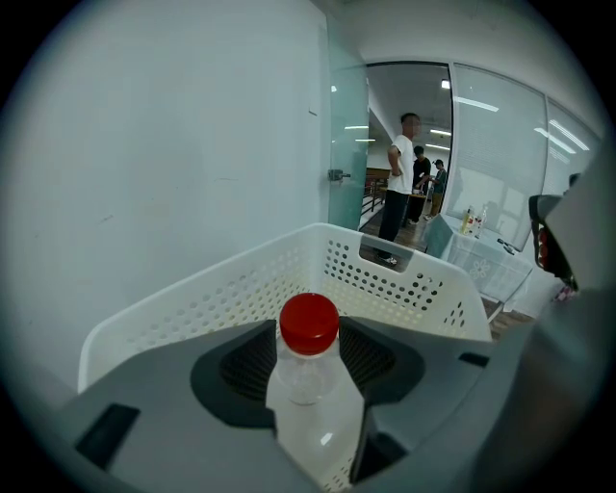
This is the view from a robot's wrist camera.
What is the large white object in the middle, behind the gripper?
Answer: a plastic basket with holes
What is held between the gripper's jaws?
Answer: a clear bottle with a red cap
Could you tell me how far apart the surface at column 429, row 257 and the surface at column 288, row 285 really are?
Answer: It's about 224 millimetres.
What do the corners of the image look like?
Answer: dark, from fisheye vignetting
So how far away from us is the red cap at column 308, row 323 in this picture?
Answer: I'd estimate 90 millimetres.
